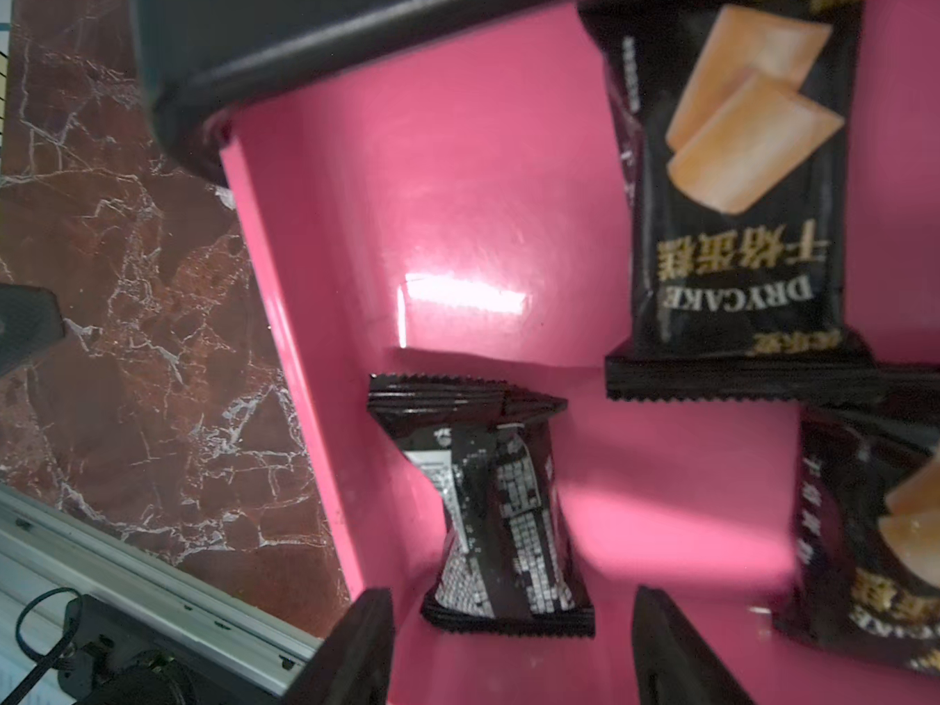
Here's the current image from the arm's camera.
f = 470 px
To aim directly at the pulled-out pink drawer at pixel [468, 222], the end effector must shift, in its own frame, up.
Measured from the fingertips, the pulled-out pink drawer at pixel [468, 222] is 8.4 cm away.
